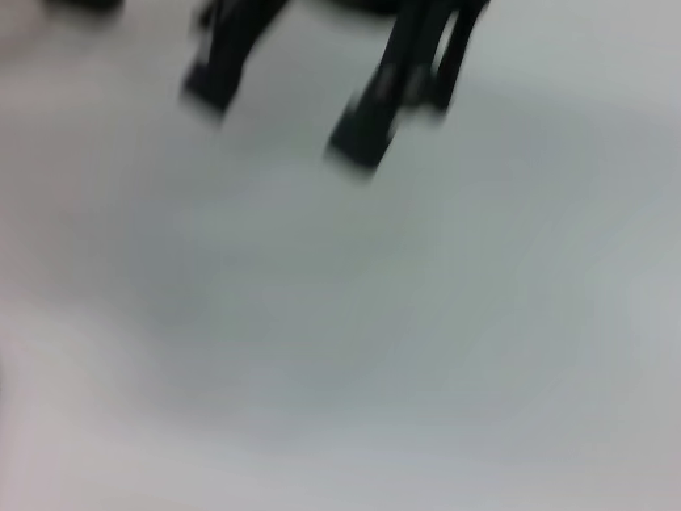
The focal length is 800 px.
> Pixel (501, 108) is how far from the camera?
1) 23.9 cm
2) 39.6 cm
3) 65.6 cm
2) 39.6 cm
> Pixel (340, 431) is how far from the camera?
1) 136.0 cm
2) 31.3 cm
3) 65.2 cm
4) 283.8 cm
2) 31.3 cm
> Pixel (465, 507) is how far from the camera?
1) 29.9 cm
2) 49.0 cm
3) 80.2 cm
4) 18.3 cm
1) 29.9 cm
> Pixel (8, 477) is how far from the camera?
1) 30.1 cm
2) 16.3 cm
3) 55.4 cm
1) 30.1 cm
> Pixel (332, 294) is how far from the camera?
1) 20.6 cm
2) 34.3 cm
2) 34.3 cm
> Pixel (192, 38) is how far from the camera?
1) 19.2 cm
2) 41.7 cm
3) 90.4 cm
2) 41.7 cm
